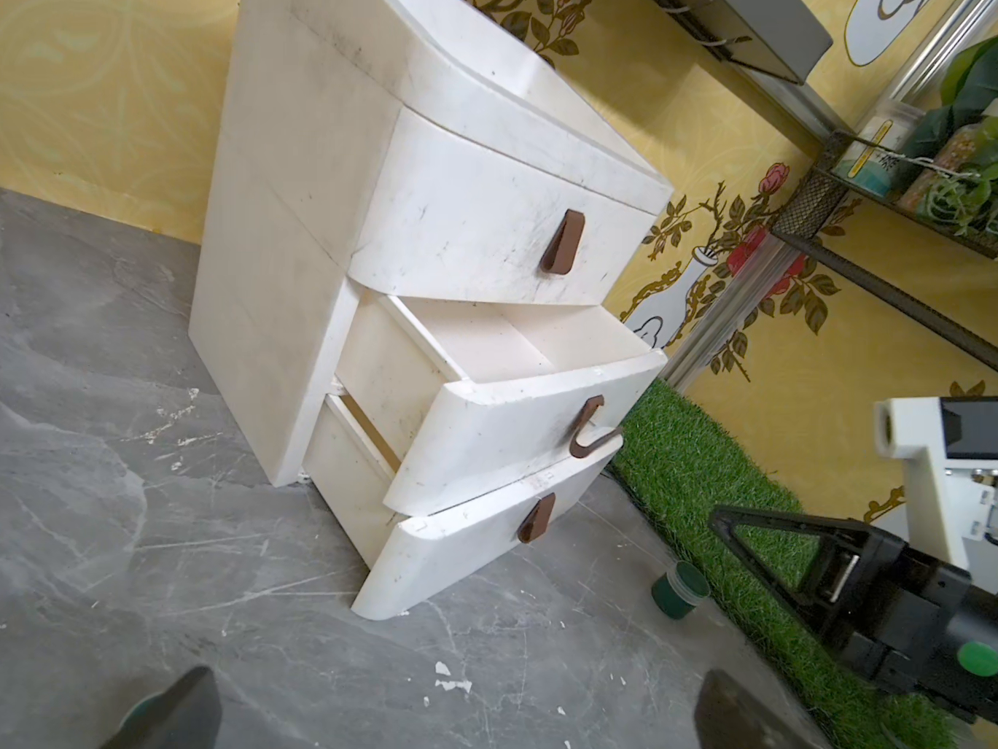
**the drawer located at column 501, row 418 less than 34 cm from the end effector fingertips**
yep

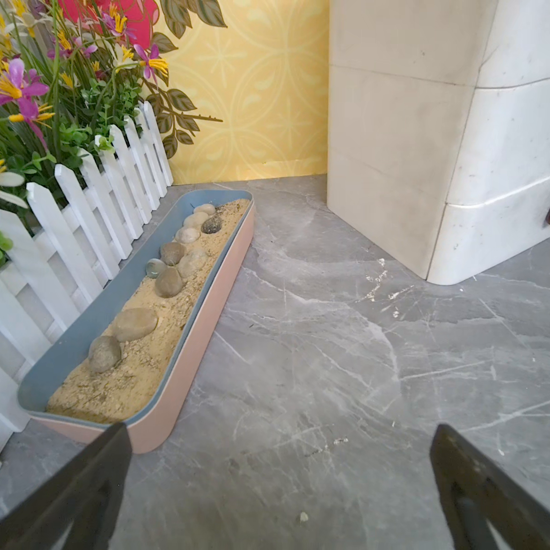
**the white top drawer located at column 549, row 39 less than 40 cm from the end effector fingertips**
yep

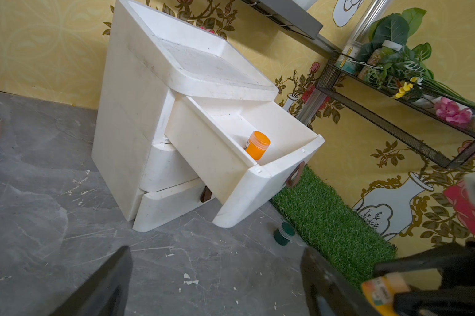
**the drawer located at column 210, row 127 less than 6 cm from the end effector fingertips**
nope

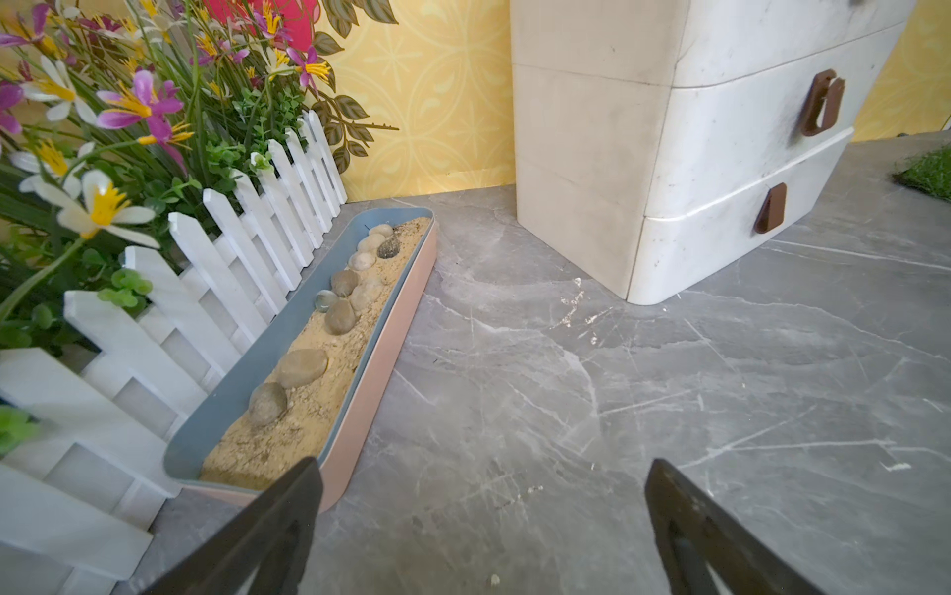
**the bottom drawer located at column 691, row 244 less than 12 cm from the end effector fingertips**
nope

